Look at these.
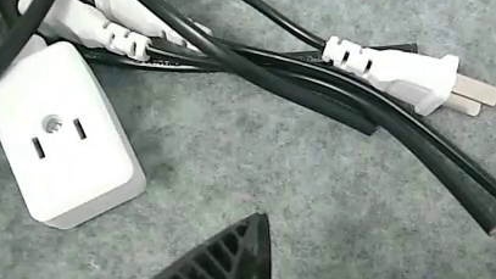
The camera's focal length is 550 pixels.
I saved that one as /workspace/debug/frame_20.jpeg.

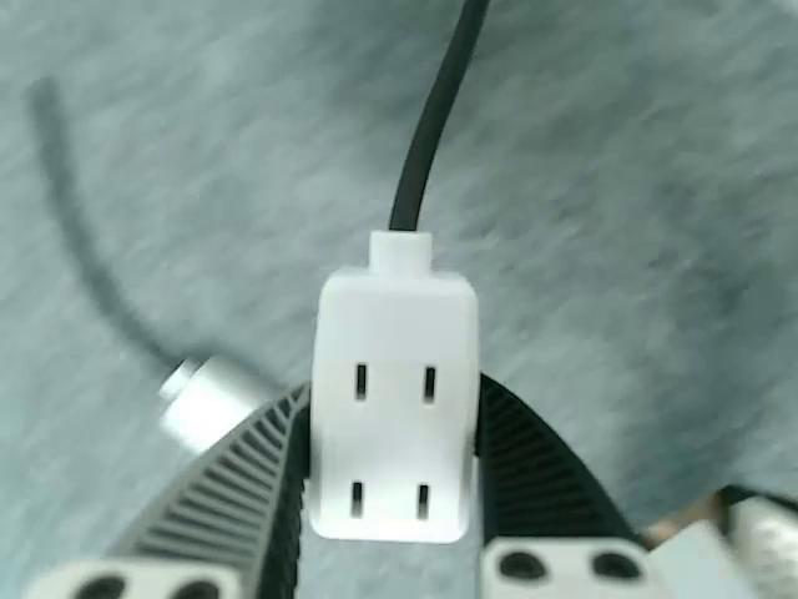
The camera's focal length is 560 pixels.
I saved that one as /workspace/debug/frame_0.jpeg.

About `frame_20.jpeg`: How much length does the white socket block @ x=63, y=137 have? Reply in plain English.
About 5 cm, I think.
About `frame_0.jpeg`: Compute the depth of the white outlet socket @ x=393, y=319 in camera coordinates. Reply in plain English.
Roughly 11 cm.
